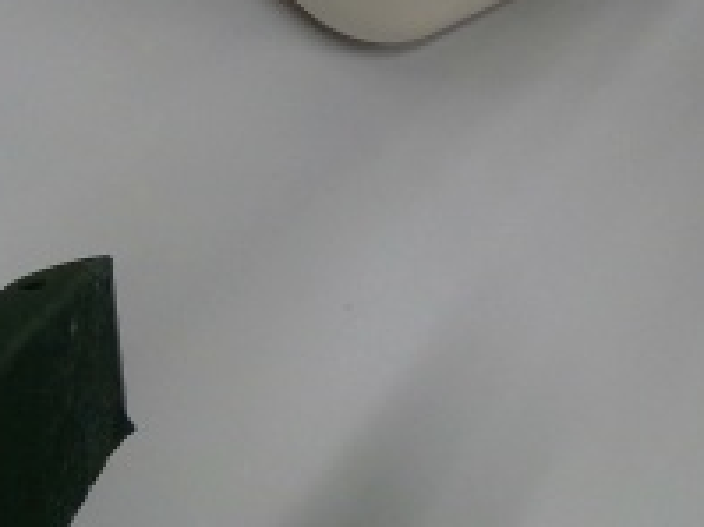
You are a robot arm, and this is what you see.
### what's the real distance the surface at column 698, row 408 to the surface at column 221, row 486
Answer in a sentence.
The vector from the surface at column 698, row 408 to the surface at column 221, row 486 has a length of 5.3 in.

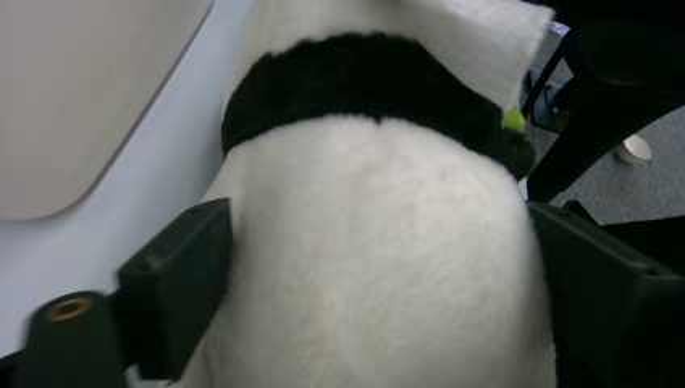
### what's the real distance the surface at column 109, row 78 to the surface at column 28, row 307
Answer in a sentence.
The vector from the surface at column 109, row 78 to the surface at column 28, row 307 has a length of 4.9 in.

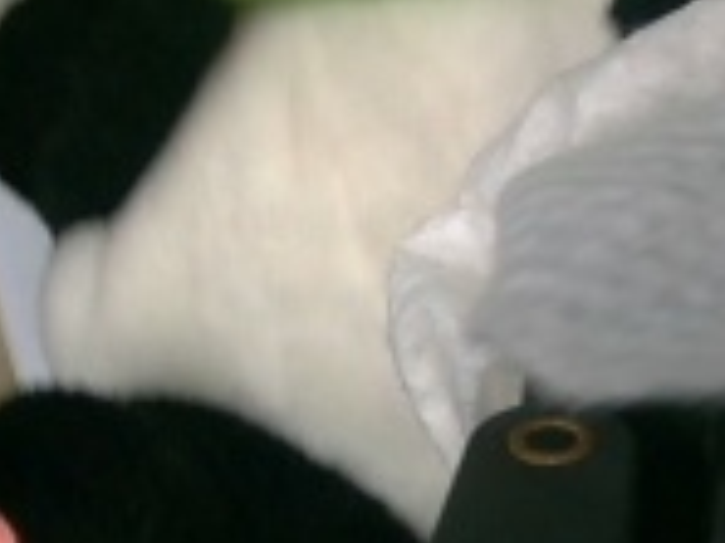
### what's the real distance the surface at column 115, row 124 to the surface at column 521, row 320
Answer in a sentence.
The vector from the surface at column 115, row 124 to the surface at column 521, row 320 has a length of 3.5 in.

